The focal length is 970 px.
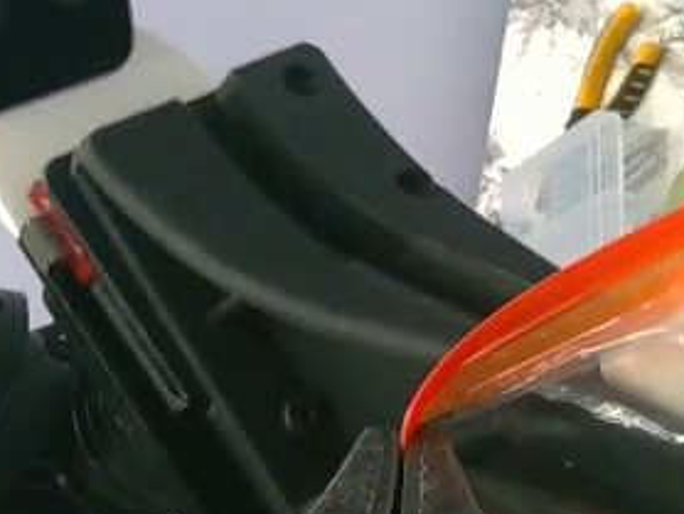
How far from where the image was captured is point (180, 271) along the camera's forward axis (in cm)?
17.3

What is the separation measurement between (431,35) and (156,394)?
68.3 cm

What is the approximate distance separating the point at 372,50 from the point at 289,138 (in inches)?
25.70

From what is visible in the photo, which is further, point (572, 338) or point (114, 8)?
point (114, 8)

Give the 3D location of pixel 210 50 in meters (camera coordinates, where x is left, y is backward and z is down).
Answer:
(0.102, -0.792, -0.163)

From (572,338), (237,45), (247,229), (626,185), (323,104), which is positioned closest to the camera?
(572,338)

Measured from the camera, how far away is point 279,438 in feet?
0.55

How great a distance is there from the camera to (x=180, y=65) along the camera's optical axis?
0.691 ft

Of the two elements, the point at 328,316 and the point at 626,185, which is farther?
the point at 626,185

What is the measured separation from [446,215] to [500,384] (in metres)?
0.04

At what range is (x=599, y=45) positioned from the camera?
0.59 metres

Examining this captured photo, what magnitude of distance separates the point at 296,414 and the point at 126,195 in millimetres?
47

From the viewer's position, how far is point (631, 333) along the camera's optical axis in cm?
14.6

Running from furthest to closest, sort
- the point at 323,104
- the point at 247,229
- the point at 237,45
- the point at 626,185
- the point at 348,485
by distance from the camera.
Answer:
the point at 237,45 > the point at 626,185 > the point at 323,104 > the point at 247,229 > the point at 348,485

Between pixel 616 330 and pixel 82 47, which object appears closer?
pixel 616 330

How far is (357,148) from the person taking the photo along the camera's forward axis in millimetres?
184

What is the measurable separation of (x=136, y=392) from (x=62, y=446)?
7.3 cm

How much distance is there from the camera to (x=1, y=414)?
0.23 m

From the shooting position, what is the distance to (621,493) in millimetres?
136

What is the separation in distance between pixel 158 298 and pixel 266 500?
0.04m

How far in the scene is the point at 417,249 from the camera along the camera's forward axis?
6.57 inches

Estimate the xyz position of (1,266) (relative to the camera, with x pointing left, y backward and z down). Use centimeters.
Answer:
(25.8, -76.8, 0.9)

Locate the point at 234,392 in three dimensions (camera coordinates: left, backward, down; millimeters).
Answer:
(18, -169, 24)
